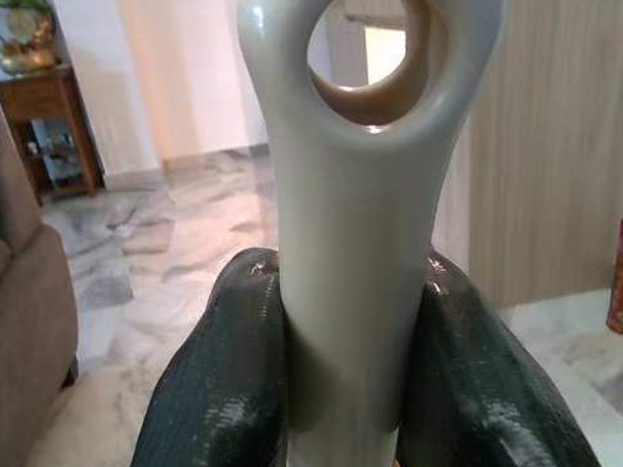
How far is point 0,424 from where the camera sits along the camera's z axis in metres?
0.91

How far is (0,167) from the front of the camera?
1068 millimetres

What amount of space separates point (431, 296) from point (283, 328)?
23 mm

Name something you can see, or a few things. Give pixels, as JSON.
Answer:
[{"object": "small side table", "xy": [36, 95]}]

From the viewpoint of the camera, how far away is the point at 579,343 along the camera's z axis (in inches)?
50.59

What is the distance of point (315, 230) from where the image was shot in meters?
0.06

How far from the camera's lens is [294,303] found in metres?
0.07

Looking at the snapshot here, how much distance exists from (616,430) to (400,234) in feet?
3.97

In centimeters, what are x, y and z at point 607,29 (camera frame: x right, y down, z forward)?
(65.5, -45.2, 114.7)

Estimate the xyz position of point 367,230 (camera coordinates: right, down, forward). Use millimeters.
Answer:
(7, 0, 62)

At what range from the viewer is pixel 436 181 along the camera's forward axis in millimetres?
67

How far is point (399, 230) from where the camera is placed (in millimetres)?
63

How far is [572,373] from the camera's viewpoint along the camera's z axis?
119.4cm

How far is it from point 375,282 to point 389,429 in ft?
0.10
